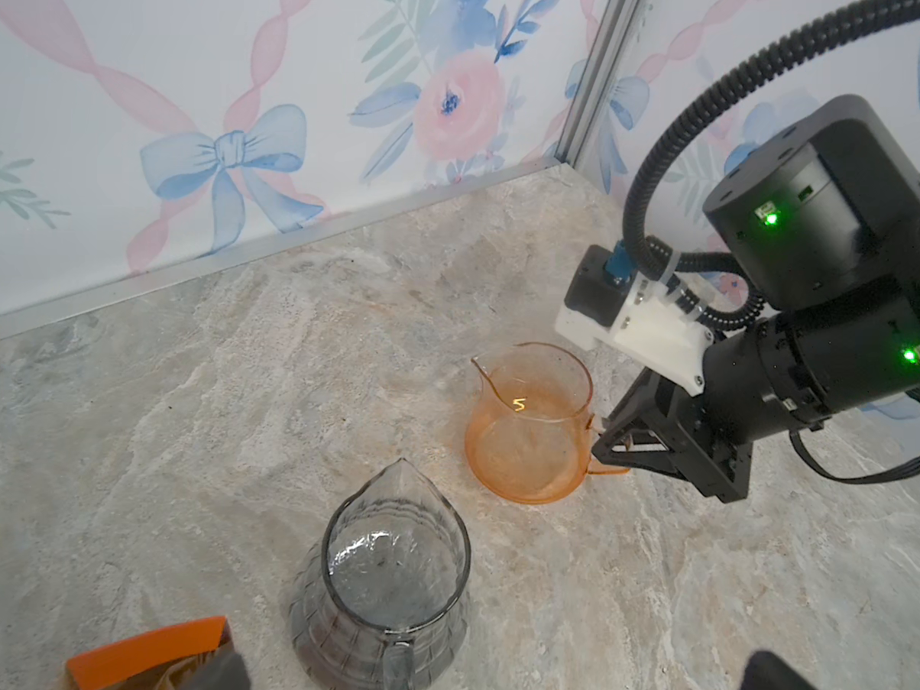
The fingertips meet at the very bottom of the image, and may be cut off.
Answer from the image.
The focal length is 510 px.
(1) Do we move right or left to line up with the box @ (123,678)?
Solution: left
(2) Tool tip moves 10 cm along its heading. Still short of the box @ (123,678) afterwards?
Solution: no
